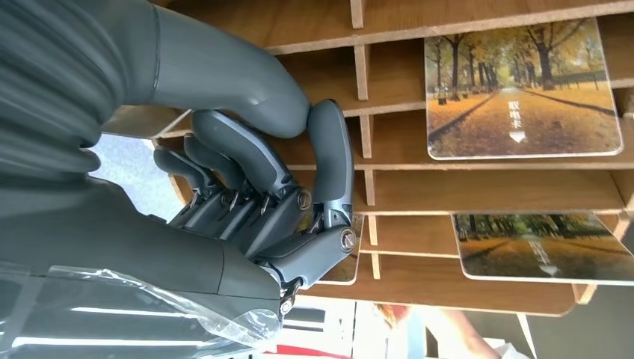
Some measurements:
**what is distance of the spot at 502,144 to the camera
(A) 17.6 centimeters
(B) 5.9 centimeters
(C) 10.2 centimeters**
(C) 10.2 centimeters

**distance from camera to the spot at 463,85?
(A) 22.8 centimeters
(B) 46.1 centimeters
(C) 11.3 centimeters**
(C) 11.3 centimeters

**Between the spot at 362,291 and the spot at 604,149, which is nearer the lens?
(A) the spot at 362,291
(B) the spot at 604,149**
(B) the spot at 604,149

